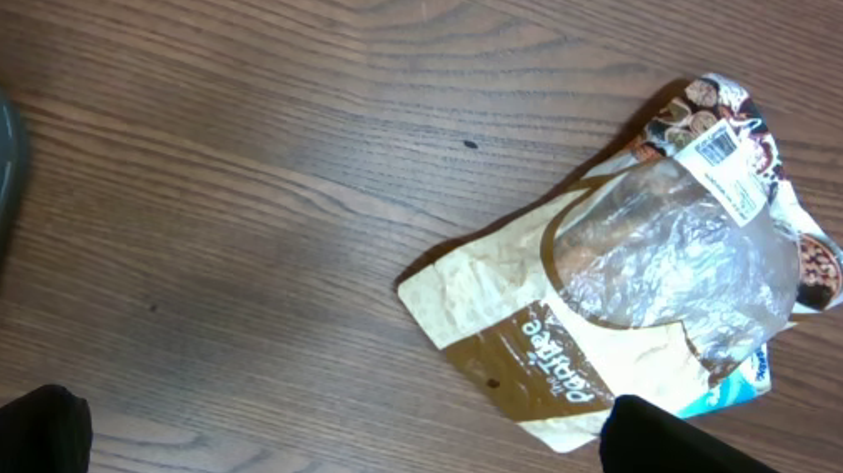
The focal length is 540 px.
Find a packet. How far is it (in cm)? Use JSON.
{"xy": [630, 292], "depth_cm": 28.0}
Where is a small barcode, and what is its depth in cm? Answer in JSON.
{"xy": [715, 149], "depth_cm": 28.7}
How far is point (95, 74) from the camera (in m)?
0.294
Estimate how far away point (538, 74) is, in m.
0.317
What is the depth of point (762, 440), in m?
0.349
